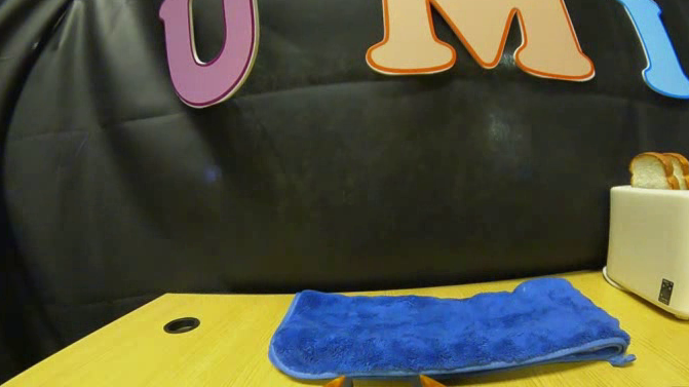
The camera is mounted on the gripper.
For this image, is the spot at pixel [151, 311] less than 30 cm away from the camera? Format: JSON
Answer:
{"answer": false}
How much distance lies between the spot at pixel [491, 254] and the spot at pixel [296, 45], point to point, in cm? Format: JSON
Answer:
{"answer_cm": 45.0}
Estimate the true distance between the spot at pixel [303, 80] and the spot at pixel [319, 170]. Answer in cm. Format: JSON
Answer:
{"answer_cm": 15.0}
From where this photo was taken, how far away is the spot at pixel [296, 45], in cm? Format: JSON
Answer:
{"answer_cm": 43.5}
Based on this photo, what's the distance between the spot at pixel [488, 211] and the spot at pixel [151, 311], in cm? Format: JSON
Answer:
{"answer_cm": 56.6}
